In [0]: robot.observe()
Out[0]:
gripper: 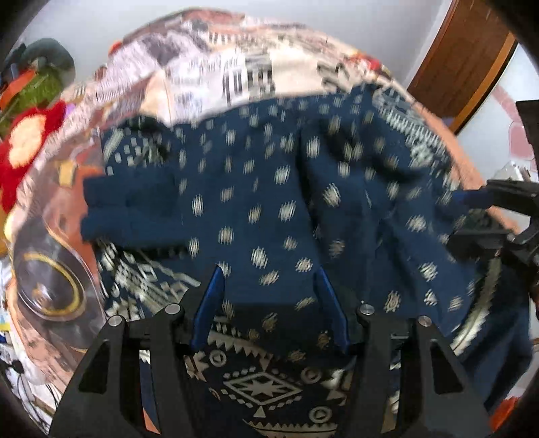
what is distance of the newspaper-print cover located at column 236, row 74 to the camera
I'd estimate 265 mm.

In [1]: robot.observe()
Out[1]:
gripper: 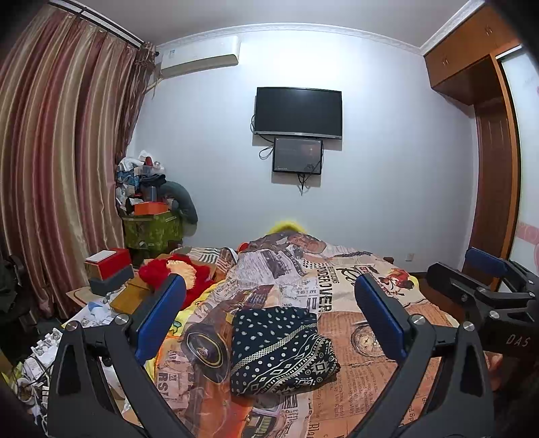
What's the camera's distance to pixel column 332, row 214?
Close to 1767 mm.

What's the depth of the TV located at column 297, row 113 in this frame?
It's about 1575 mm away.

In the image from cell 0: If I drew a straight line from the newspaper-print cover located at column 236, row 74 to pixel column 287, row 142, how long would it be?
Roughly 201 mm.

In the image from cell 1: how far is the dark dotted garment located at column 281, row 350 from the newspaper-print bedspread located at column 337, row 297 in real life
I'd say 319 mm.

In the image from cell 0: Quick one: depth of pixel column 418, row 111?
Maybe 220 mm.

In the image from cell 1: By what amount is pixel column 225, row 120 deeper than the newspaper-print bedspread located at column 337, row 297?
My estimate is 1092 mm.

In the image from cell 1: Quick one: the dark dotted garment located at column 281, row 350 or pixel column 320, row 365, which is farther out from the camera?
The dark dotted garment located at column 281, row 350, by depth.

